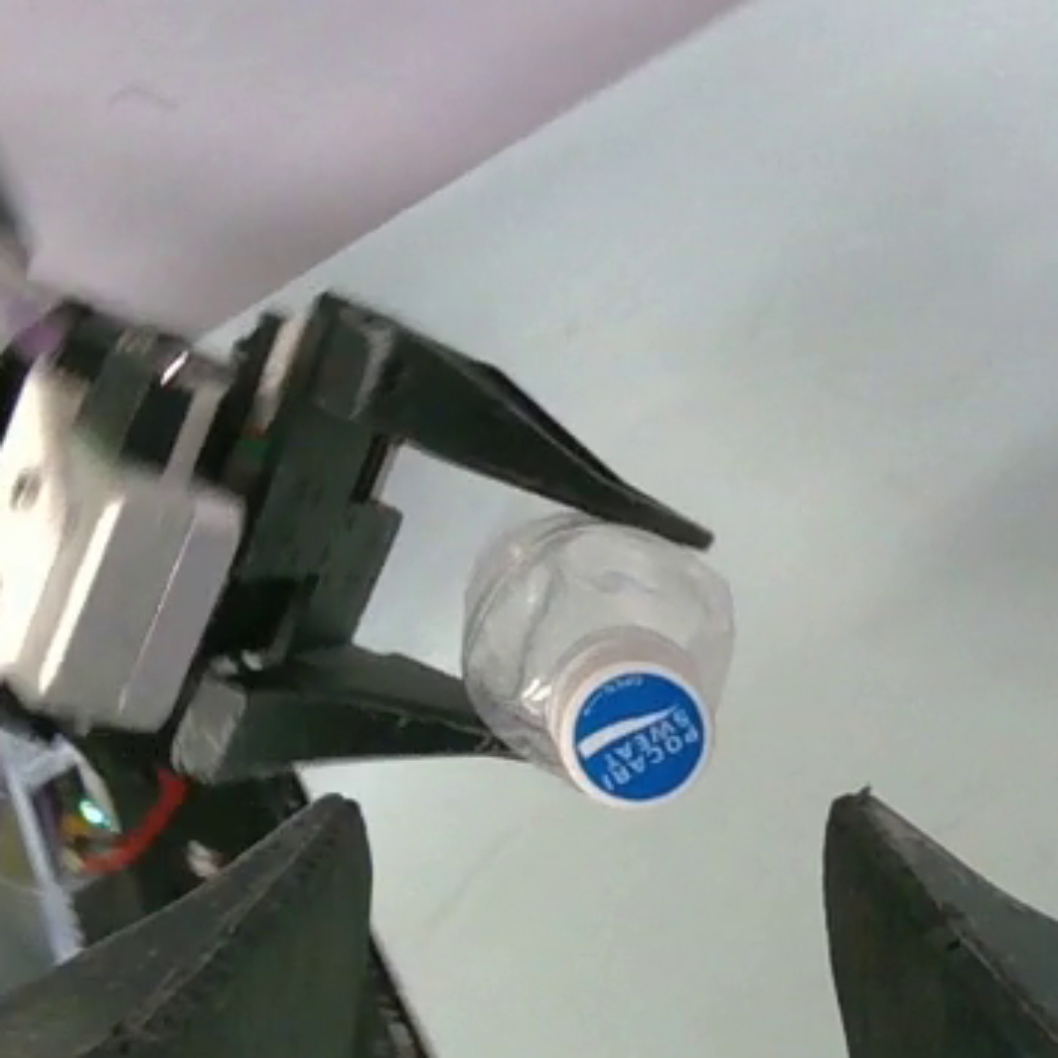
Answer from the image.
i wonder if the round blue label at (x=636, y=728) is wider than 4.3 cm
Nope

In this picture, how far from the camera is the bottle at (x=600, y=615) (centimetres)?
27.1 cm

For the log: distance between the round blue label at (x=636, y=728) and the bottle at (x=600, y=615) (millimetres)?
41 mm

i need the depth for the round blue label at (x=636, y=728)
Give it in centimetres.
23.6 cm

